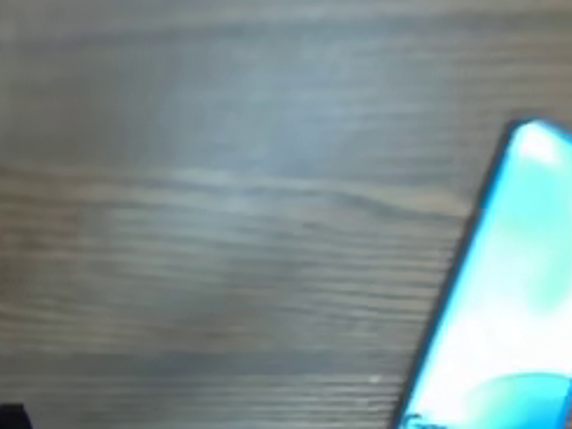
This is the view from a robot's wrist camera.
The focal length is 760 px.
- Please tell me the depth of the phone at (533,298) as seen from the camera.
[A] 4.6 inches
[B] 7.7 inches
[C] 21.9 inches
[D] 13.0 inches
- D
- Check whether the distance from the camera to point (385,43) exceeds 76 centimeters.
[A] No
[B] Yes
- A
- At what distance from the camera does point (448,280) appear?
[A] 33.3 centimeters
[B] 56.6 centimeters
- A
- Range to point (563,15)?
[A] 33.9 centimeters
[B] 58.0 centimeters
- A
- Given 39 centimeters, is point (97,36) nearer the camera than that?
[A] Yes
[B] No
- A
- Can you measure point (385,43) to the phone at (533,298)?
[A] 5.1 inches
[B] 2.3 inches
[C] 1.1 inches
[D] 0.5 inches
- A
